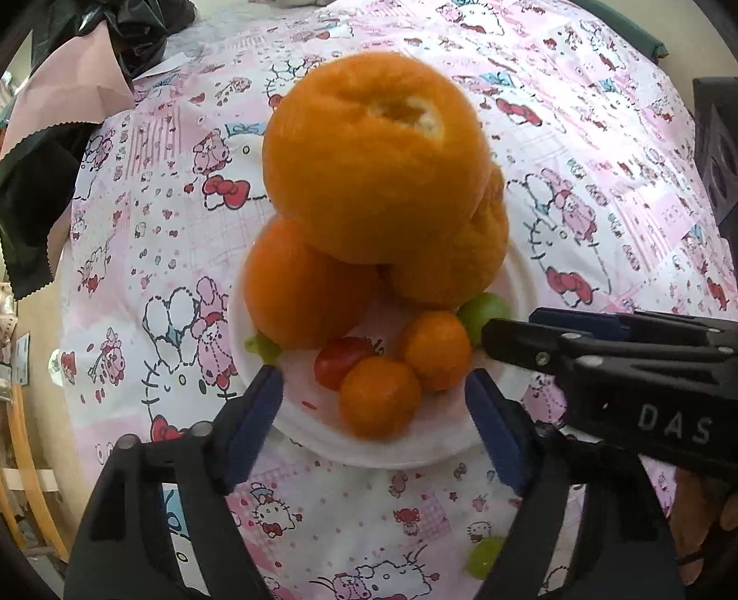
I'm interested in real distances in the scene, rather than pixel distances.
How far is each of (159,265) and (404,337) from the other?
0.662ft

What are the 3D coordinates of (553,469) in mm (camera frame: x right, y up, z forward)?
(49, -45, 55)

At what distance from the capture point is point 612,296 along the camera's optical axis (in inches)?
7.34

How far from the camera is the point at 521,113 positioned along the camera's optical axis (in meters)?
0.248

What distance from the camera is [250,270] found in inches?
5.36

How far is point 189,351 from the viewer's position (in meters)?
0.172

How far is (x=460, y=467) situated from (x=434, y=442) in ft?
0.124

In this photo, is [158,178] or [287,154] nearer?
[287,154]

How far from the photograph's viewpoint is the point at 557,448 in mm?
63

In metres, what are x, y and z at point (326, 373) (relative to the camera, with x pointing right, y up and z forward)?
(-0.024, -0.041, 0.156)

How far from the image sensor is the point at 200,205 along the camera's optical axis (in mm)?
212

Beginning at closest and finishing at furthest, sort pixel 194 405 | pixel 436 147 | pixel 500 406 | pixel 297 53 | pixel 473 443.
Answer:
pixel 436 147 → pixel 500 406 → pixel 473 443 → pixel 194 405 → pixel 297 53

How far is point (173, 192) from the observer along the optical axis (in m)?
0.217

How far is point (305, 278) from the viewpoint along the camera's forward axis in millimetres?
127

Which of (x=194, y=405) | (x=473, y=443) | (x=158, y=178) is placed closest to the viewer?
(x=473, y=443)

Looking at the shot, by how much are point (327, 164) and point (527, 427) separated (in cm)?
9.6

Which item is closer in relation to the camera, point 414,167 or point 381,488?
point 414,167

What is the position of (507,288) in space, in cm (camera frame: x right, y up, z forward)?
(9.4, 0.7, 18.1)

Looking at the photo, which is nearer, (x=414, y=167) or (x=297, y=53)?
(x=414, y=167)

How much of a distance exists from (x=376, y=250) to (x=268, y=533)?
0.580 feet

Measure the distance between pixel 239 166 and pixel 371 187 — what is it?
0.718ft

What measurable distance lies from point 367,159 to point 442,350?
10.5cm

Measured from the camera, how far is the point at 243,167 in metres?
0.226
